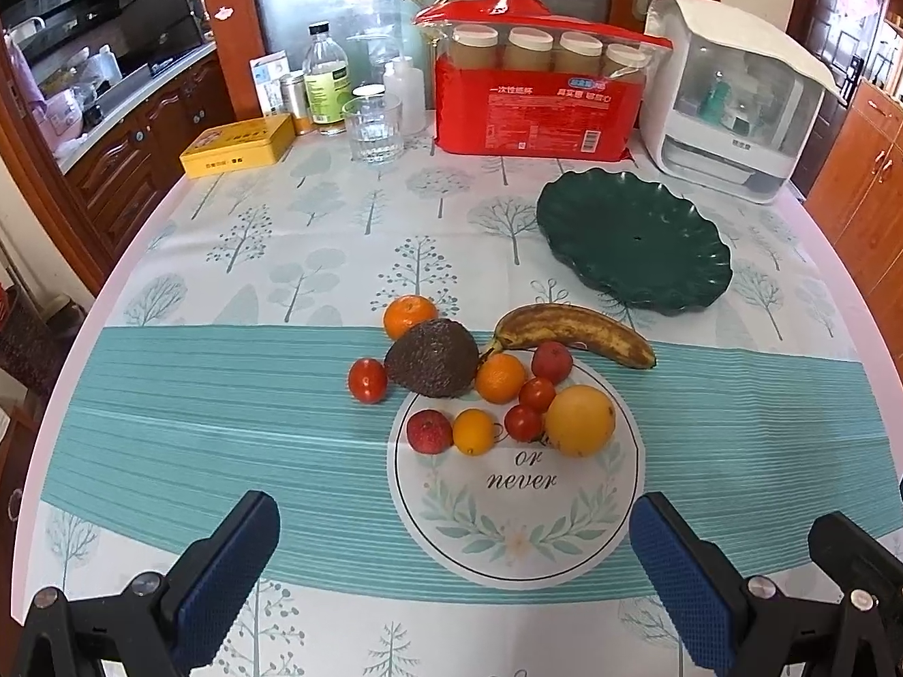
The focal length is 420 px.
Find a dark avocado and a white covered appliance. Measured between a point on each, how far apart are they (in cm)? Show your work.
Dark avocado: pixel (432, 359), depth ≈ 30.4 cm
White covered appliance: pixel (735, 100), depth ≈ 40.0 cm
Difference in the image plane ≈ 57.8 cm
Depth difference = 40.0 - 30.4 = 9.6 cm
Distance = √(difference in the image plane² + depth difference²) = √(57.8² + 9.6²) = 58.6 cm
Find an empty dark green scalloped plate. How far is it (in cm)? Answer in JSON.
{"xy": [633, 250], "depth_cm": 42.9}
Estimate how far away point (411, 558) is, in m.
0.28
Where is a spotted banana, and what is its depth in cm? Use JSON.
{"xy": [578, 333], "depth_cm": 34.4}
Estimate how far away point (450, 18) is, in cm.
36.3
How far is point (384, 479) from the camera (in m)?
0.31
